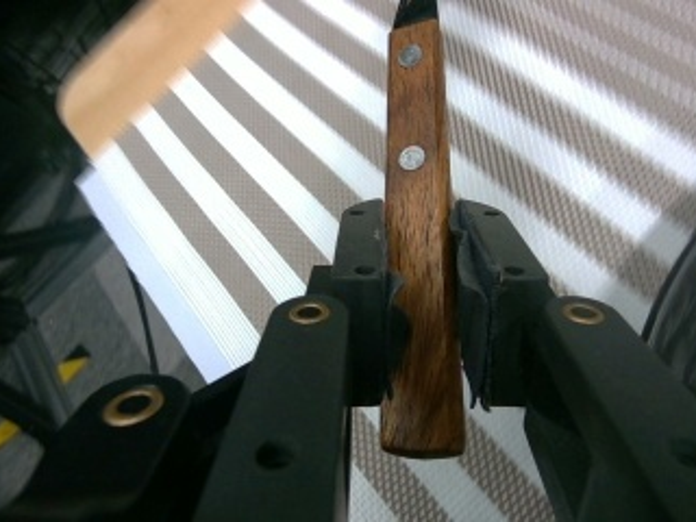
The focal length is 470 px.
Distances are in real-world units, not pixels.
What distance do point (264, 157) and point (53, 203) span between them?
1.294 meters

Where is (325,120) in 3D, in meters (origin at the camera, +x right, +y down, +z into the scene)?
(-0.008, -0.053, 0.178)

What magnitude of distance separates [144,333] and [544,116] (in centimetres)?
107.9

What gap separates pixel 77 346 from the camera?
3.711ft

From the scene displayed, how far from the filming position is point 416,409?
0.308 feet

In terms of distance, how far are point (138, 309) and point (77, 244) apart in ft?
0.828

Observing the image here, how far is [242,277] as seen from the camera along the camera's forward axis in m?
0.168

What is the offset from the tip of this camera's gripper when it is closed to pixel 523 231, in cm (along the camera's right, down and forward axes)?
(3.2, -1.5, 2.6)

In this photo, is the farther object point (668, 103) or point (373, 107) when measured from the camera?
point (373, 107)

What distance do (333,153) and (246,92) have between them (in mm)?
54

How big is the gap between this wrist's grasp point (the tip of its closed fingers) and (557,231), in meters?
0.050

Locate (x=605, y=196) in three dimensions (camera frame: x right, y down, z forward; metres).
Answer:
(0.076, -0.019, 0.132)

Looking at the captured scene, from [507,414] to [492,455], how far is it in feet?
0.038

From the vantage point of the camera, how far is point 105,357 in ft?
3.578

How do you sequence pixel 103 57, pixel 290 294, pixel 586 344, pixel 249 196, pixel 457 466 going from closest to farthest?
pixel 586 344, pixel 457 466, pixel 290 294, pixel 249 196, pixel 103 57

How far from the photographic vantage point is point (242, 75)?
0.203 meters

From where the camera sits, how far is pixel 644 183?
12.9 cm

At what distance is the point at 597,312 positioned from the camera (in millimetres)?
73

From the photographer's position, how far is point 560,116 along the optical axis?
0.145 m

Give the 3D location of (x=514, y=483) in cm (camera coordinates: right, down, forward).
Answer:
(4.3, 5.8, 11.9)

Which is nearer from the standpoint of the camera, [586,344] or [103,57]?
[586,344]

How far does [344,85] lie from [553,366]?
0.143m

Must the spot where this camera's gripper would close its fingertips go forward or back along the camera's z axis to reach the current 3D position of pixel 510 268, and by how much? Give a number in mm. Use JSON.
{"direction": "back", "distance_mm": 27}

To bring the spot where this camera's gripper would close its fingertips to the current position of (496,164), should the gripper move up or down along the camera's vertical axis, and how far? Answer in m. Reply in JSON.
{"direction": "up", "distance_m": 0.037}

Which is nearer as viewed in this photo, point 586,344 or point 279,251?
point 586,344

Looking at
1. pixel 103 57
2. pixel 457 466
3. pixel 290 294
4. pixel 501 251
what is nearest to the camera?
pixel 501 251

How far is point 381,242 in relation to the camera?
0.319 ft
